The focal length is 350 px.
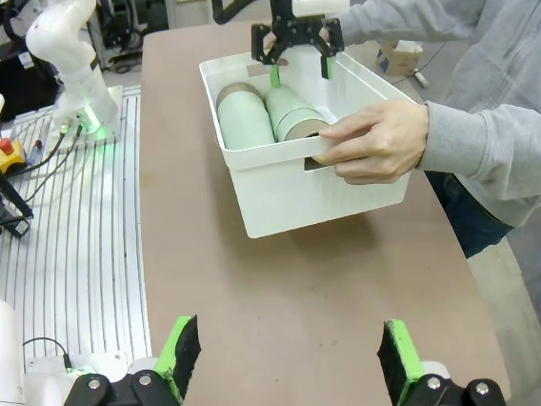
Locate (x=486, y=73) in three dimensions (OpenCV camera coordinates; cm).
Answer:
(41.4, -25.3, 53.4)

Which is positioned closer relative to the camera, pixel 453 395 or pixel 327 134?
pixel 453 395

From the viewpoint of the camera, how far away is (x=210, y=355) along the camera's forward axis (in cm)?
49.0

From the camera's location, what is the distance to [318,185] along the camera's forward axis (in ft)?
1.423

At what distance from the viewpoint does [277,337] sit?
511 millimetres

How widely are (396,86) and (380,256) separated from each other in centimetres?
219.3

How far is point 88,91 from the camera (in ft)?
2.675

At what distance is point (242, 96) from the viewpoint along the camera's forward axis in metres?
0.567

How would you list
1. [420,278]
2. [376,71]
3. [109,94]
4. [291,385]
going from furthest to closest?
[376,71]
[109,94]
[420,278]
[291,385]

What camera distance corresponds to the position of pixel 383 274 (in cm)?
57.9

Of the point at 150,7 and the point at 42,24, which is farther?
the point at 150,7

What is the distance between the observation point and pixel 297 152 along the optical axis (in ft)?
1.266

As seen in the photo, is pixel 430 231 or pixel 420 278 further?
pixel 430 231

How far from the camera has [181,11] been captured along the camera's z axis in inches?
109.69

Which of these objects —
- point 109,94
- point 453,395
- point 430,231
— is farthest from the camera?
point 109,94

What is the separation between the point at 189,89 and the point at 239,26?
0.353m

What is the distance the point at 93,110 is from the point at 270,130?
2.041 ft

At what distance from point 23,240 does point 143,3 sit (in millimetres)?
2254

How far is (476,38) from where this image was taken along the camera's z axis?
546 millimetres

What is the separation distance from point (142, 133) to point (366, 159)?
547 millimetres

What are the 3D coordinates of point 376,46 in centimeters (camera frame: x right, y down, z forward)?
(92.6, -137.9, 268.2)

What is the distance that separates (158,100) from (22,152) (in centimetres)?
47.9

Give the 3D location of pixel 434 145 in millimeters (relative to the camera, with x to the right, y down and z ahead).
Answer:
(185, -67, 352)
